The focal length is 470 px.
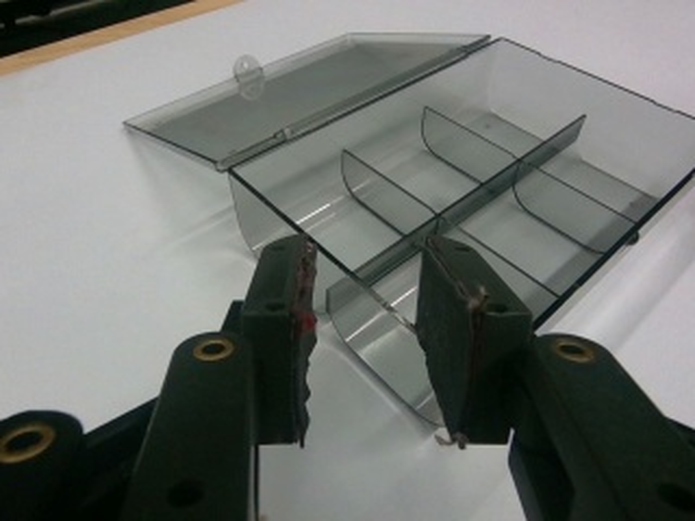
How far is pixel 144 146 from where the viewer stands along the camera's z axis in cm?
26.5

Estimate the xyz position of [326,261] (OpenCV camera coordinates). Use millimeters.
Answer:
(-7, 0, 156)

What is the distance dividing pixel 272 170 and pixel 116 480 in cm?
15.4

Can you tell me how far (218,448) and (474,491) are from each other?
0.126 m

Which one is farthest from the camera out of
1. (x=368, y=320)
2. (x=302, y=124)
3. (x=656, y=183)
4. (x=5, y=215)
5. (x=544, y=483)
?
(x=656, y=183)

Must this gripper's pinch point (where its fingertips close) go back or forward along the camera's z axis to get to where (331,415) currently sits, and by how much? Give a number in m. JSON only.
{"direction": "forward", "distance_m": 0.055}

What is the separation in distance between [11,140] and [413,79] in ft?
0.764

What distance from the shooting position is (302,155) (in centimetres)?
20.8

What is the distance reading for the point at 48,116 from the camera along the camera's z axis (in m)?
0.282

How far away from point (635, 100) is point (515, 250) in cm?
9.5

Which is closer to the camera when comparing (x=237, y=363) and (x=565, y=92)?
(x=237, y=363)

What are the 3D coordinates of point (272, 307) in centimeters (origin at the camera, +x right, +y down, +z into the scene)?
(-1.3, 0.8, 7.8)

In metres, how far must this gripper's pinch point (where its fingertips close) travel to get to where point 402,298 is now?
0.092

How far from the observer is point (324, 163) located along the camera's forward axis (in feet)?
0.732

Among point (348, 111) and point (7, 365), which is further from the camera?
point (348, 111)

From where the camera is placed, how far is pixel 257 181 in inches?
7.79

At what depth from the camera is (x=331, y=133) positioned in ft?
0.699

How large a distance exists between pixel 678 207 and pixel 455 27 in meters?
0.225

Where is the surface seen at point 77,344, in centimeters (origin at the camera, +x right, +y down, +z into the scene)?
(-10.7, 3.3, 18.1)

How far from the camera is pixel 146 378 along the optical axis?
17.3cm

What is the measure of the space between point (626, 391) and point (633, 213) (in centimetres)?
20.9

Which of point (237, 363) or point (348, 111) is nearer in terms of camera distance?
point (237, 363)

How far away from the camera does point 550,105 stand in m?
0.265

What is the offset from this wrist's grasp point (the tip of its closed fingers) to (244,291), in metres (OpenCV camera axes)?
(-0.048, 0.011, 0.089)

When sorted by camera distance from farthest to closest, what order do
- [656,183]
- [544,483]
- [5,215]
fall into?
[656,183] → [5,215] → [544,483]

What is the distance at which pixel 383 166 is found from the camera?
25.5 cm

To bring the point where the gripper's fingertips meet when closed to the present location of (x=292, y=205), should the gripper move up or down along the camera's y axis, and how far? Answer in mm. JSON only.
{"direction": "up", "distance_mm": 29}
